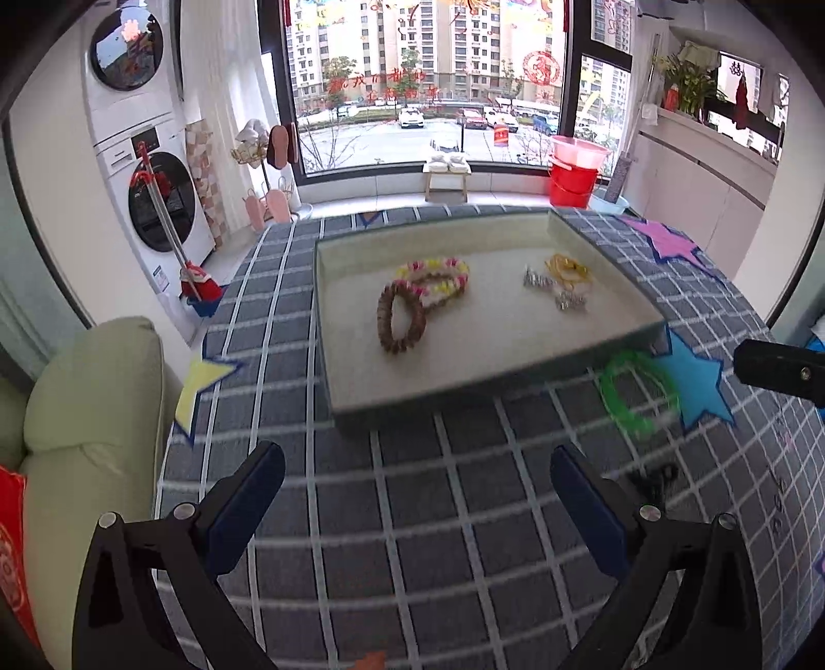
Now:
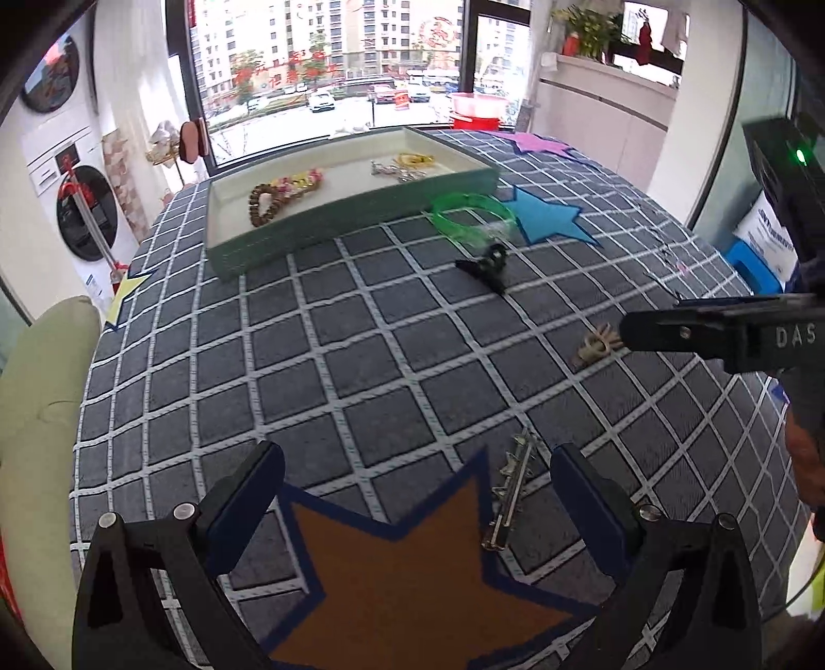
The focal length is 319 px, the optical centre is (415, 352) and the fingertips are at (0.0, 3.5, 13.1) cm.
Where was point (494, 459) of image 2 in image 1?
out of view
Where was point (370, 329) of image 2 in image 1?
[539, 561]
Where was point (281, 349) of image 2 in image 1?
[438, 571]
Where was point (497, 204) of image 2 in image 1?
[658, 363]
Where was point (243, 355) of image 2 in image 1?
[389, 572]
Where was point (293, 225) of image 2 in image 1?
[450, 393]
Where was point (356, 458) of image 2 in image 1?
out of view
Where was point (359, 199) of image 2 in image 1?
[534, 368]
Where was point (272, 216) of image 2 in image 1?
[411, 343]
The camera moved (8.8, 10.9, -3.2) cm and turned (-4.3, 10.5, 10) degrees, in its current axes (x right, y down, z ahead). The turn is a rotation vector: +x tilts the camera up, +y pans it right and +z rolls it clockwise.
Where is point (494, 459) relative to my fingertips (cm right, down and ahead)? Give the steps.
Match in image 1: out of view, so can't triangulate
Depth by eye ≈ 14.6 cm
Right of the camera ≈ 3.8 cm
Down from the camera ≈ 5.2 cm
From the fingertips = (right, down, depth) − fingertips = (3.8, 5.2, 14.6) − (0.0, 3.5, 13.1) = (3.8, 1.7, 1.5) cm
If I closed now, would that point be between the fingertips? no
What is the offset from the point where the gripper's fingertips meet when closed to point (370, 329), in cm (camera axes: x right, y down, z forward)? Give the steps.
Match in image 1: (539, 561)
Lens distortion: too large to triangulate
Depth by eye ≈ 19.3 cm
Right of the camera = (x − centre x) × depth / focal length = (370 − 415) × 19.3 / 319 = -2.7 cm
Down from the camera = (y − centre y) × depth / focal length = (329 − 352) × 19.3 / 319 = -1.4 cm
From the fingertips = (right, down, depth) − fingertips = (-2.7, -1.4, 19.3) − (0.0, 3.5, 13.1) = (-2.7, -4.9, 6.2) cm
If I closed now, would that point be between the fingertips? no
